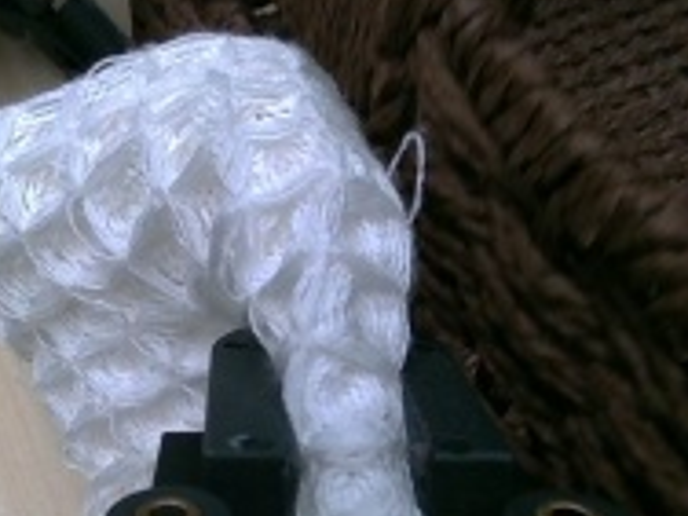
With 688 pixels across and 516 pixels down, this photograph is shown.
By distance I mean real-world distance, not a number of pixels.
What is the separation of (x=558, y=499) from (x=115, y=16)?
27.6 cm

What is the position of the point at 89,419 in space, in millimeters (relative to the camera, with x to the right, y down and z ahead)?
(-40, 25, 121)

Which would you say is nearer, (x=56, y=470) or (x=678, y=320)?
(x=678, y=320)

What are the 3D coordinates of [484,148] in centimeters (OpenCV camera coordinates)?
(1.6, -1.3, 9.9)

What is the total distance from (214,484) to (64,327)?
5.0 cm

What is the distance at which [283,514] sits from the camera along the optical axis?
75 millimetres

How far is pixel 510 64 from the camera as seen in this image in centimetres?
9.3

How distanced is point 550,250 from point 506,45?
24mm

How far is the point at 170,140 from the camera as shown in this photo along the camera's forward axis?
0.309ft

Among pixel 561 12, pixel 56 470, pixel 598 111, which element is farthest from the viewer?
pixel 561 12

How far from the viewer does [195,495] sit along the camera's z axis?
0.070 m

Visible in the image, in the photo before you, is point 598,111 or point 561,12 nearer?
point 598,111

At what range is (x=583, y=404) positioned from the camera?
0.264ft

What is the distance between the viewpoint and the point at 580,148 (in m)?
0.084

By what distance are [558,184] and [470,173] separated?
0.060 feet

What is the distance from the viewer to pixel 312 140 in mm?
92

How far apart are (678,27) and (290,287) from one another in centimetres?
28.3

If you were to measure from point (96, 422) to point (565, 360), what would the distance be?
0.071 m

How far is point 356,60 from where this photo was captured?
0.098 meters

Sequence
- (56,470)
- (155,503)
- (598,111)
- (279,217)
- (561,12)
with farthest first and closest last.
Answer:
1. (561,12)
2. (598,111)
3. (56,470)
4. (279,217)
5. (155,503)

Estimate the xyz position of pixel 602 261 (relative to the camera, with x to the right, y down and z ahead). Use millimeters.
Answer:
(26, 1, 85)

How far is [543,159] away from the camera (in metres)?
0.088
